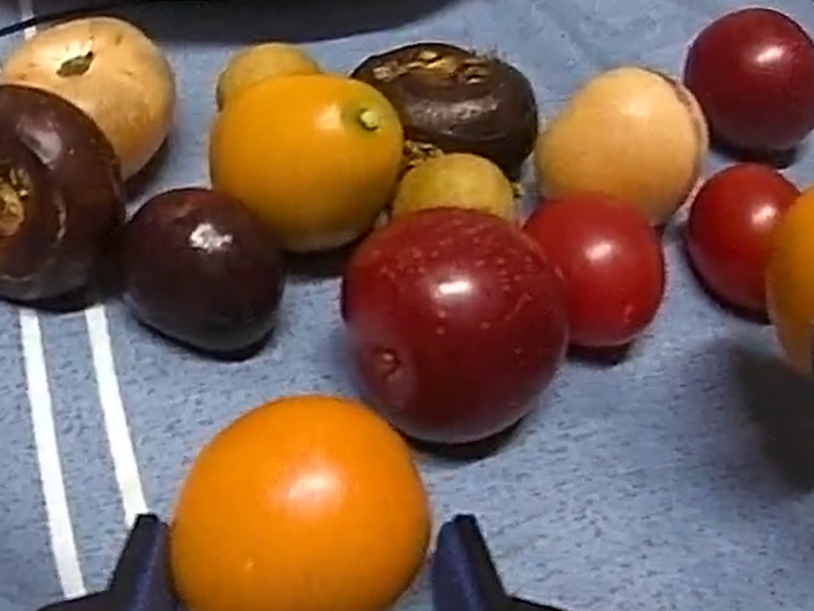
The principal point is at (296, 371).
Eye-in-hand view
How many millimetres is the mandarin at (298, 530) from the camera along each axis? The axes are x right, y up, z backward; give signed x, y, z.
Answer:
(0, -26, -104)
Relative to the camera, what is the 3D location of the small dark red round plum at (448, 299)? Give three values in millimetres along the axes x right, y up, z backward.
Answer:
(22, 4, -126)
